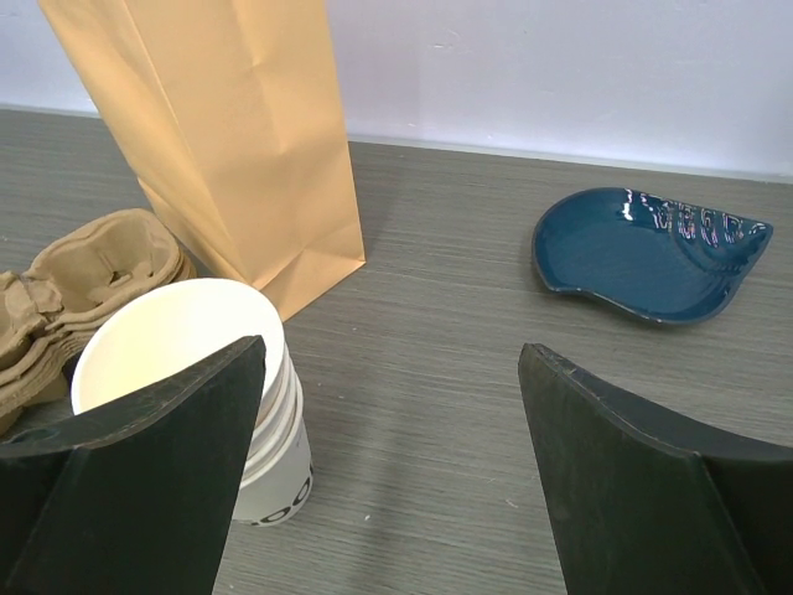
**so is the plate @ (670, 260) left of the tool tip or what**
No.

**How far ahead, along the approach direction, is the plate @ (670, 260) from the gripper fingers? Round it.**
22cm.

